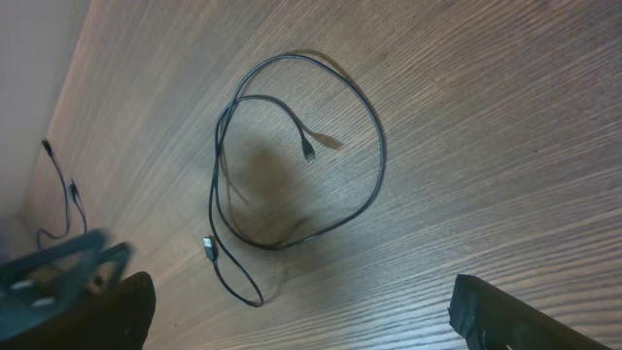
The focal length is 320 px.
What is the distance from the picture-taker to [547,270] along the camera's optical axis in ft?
0.730

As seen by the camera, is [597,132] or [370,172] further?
[370,172]

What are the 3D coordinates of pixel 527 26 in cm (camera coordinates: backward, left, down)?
(-19.6, -13.8, -9.3)

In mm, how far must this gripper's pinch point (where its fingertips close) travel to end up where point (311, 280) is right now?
260

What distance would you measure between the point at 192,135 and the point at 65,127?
35.2 centimetres

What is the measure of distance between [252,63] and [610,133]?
28.3 centimetres

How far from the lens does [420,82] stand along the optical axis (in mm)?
237

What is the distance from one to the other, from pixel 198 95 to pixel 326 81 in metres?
0.168

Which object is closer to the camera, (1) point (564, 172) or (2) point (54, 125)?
(1) point (564, 172)

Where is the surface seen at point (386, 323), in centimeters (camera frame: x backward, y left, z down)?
(-30.5, -7.6, 14.5)

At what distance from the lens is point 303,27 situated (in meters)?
0.276

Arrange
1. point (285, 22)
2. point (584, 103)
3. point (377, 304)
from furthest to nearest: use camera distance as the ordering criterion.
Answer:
point (377, 304) > point (285, 22) > point (584, 103)

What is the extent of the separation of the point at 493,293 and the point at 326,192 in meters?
0.229

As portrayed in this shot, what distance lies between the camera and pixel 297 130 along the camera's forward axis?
1.000 ft

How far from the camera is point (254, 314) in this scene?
16.08 inches

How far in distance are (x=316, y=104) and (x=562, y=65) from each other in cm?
17.7

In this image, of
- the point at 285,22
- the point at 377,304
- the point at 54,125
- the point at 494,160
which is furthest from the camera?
the point at 54,125

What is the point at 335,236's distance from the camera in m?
0.312

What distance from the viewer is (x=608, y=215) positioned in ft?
0.648

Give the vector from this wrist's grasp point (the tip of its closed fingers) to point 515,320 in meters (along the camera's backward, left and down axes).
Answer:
(0.026, -0.046, -0.003)

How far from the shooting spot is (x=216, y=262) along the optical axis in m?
0.425

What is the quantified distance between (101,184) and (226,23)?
39.7cm

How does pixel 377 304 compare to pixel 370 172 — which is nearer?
pixel 370 172

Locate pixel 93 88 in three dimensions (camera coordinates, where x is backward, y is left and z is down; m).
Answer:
(-0.484, 0.332, -0.132)

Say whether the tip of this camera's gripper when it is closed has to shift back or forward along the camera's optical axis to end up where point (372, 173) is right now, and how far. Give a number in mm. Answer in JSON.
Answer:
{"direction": "forward", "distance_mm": 180}

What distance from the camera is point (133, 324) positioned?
0.083 metres

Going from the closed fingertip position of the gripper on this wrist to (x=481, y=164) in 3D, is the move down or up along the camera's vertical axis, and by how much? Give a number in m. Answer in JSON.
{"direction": "up", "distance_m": 0.042}
